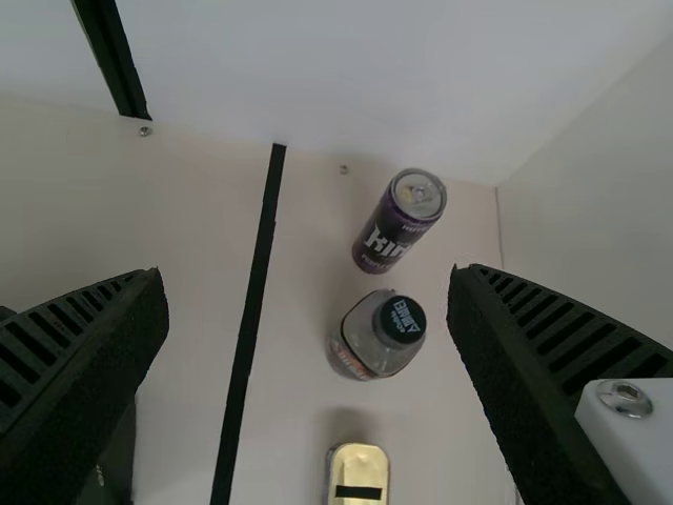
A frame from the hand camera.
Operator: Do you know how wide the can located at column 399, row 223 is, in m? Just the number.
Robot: 0.052
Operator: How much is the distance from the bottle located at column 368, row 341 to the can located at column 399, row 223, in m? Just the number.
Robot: 0.114
